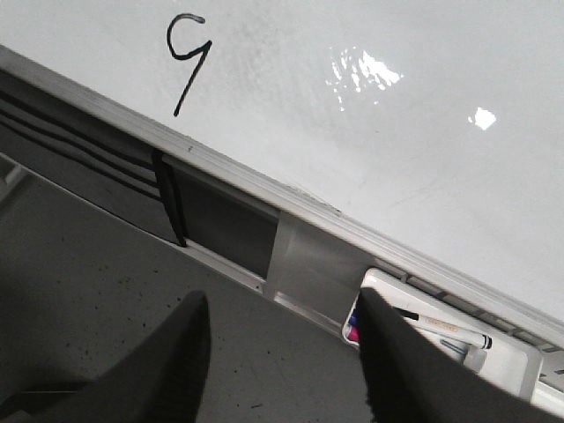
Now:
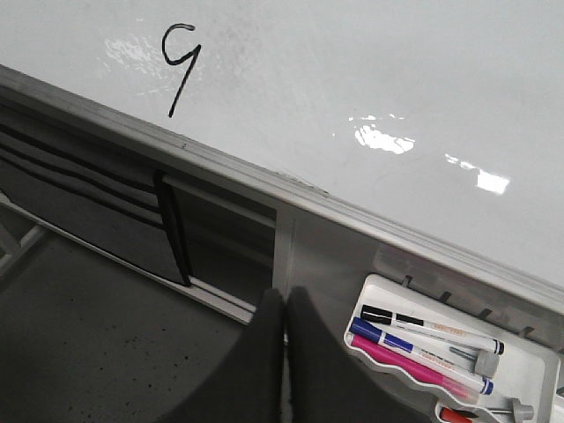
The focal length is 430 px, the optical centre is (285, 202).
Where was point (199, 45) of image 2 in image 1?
[210, 41]
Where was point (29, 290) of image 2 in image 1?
[19, 227]
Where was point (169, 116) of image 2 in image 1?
[174, 115]
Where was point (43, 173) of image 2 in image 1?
[32, 134]
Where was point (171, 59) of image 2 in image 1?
[177, 53]
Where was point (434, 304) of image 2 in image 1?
[429, 299]
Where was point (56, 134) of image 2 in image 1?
[46, 102]
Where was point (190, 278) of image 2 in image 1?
[186, 240]
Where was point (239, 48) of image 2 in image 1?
[254, 51]
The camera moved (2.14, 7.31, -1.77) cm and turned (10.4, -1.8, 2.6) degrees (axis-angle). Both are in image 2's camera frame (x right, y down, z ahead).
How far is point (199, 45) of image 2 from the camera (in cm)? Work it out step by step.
Match in image 1: (210, 41)
Lens distortion: small
With the camera's turn undone = (210, 41) rotated by (-10.4, 1.8, -2.6) degrees = (222, 129)
Shift in y = 129 - 45 = 84 px
Pixels from centre = 129 - 202 = -73 px
Depth = (focal length * move down - pixels from centre * move ahead) / shift = (430 * 7.31 - (-73) * (-1.77)) / 84 = (3143.3 - 129.21) / 84 = 3014.09 / 84 = 35.9 cm
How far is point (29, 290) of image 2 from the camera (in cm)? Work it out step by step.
Match in image 1: (19, 227)
Lens distortion: small
With the camera's turn undone = (19, 227) rotated by (-10.4, 1.8, -2.6) degrees = (33, 318)
Shift in y = 318 - 290 = 28 px
Pixels from centre = 318 - 202 = 116 px
Depth = (focal length * move down - pixels from centre * move ahead) / shift = (430 * 7.31 - 116 * (-1.77)) / 28 = (3143.3 - (-205.32)) / 28 = 3348.62 / 28 = 119.6 cm
